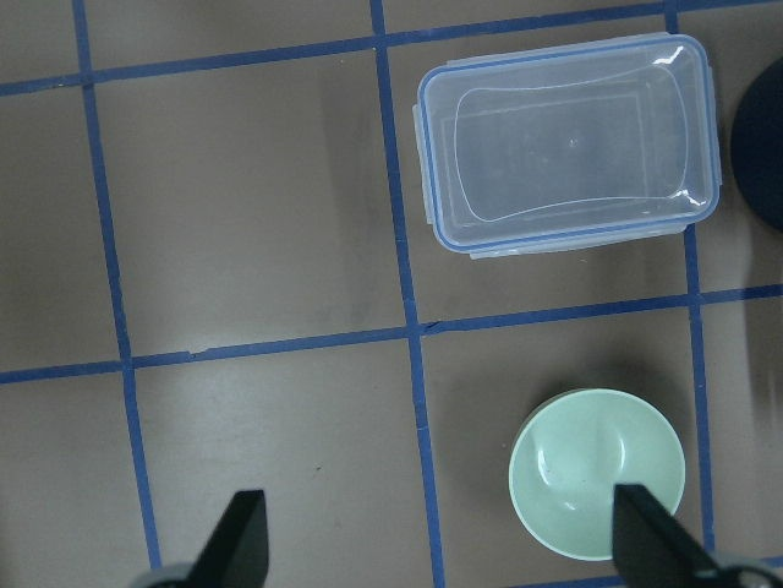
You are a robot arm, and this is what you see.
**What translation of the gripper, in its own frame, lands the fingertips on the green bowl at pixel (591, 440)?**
15.4 centimeters right / 10.1 centimeters down / 31.3 centimeters forward.

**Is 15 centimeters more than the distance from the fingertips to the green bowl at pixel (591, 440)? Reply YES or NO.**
NO.

